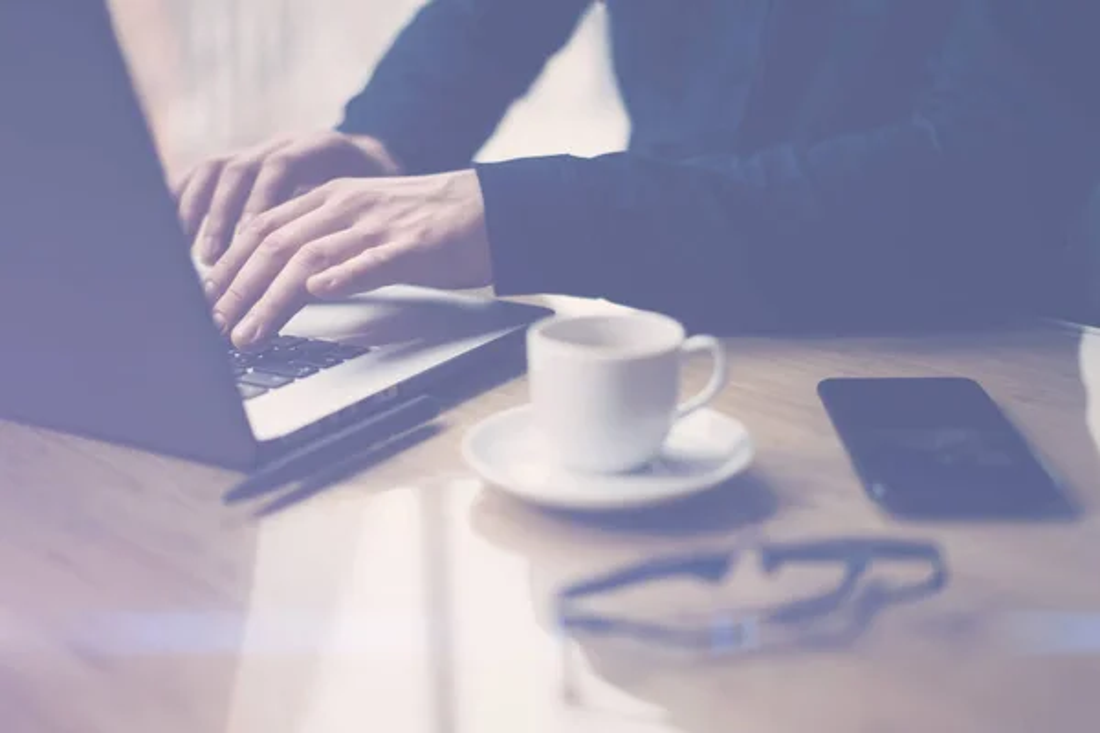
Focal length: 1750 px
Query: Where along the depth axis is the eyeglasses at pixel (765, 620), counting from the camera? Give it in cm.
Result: 64.7 centimeters
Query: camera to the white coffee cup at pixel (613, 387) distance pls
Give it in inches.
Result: 28.5 inches
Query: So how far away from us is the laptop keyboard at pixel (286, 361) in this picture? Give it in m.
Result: 0.862 meters
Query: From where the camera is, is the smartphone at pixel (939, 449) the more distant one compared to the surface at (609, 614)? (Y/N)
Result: Y
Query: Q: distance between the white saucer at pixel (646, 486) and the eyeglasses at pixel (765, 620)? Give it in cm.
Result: 9.8 centimeters
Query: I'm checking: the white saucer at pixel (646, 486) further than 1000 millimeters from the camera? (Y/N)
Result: N
